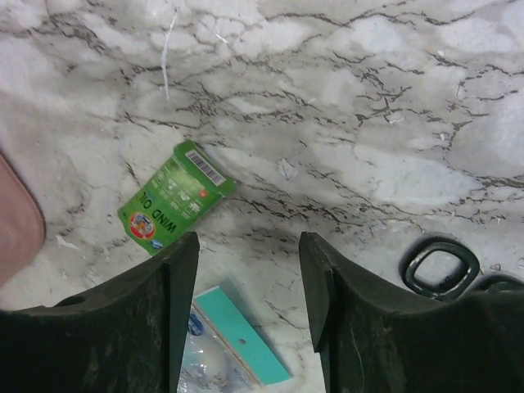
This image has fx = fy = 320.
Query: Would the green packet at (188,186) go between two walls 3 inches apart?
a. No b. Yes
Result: b.
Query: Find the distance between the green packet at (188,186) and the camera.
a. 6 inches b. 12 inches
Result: a.
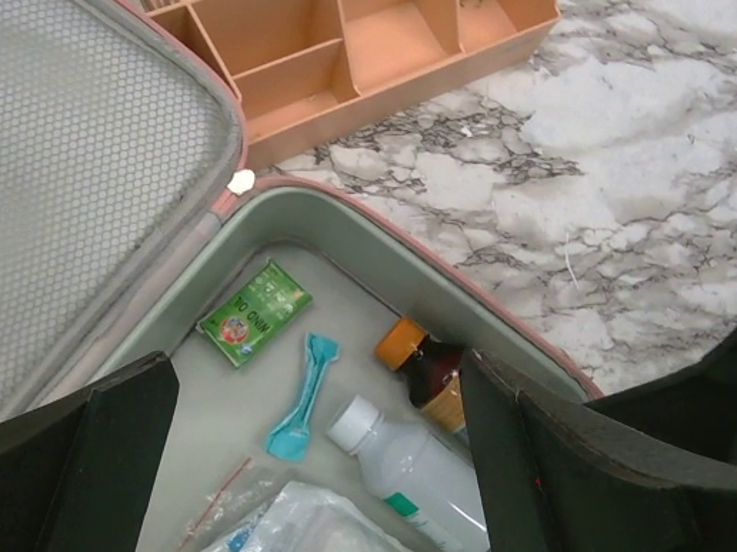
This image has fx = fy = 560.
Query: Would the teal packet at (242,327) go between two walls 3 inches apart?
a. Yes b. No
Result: a.
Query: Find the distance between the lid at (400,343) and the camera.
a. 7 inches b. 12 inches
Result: b.
